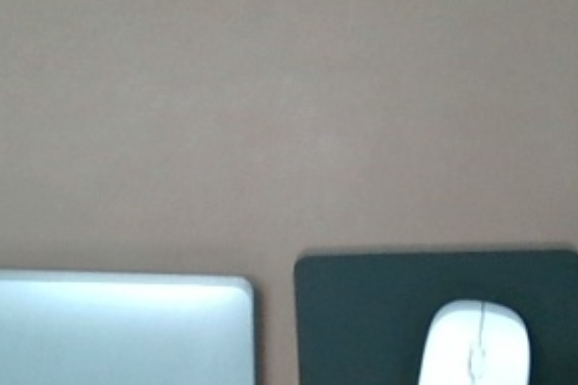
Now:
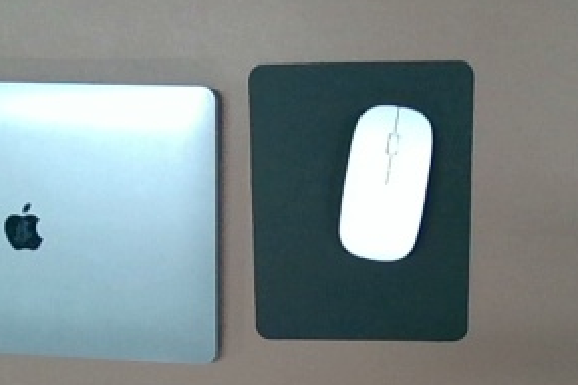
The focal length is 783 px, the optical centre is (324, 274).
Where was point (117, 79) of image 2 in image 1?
[139, 270]
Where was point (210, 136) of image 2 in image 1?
[247, 339]
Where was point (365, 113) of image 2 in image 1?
[442, 311]
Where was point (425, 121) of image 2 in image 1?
[520, 324]
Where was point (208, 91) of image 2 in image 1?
[245, 284]
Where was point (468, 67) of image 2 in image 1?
[576, 255]
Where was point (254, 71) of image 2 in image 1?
[301, 259]
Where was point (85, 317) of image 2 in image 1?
out of view
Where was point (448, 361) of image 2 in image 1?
out of view
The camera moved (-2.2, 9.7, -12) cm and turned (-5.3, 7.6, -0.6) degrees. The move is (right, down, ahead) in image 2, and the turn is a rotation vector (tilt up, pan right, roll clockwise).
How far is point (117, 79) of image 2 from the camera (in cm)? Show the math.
In image 1: (139, 270)
Lens distortion: small
With the camera's turn undone = (139, 270) rotated by (5.3, -7.6, 0.6) degrees = (24, 193)
Shift in y = 193 - 79 = 114 px
Pixels from centre = 193 - 274 = -81 px
Depth = (focal length * move down - pixels from centre * move ahead) / shift = (783 * 9.7 - (-81) * (-12)) / 114 = (7595.1 - 972) / 114 = 6623.1 / 114 = 58.1 cm
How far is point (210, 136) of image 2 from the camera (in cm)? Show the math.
In image 1: (247, 339)
Lens distortion: small
With the camera's turn undone = (247, 339) rotated by (5.3, -7.6, 0.6) degrees = (140, 266)
Shift in y = 266 - 136 = 130 px
Pixels from centre = 266 - 274 = -8 px
Depth = (focal length * move down - pixels from centre * move ahead) / shift = (783 * 9.7 - (-8) * (-12)) / 130 = (7595.1 - 96) / 130 = 7499.1 / 130 = 57.7 cm
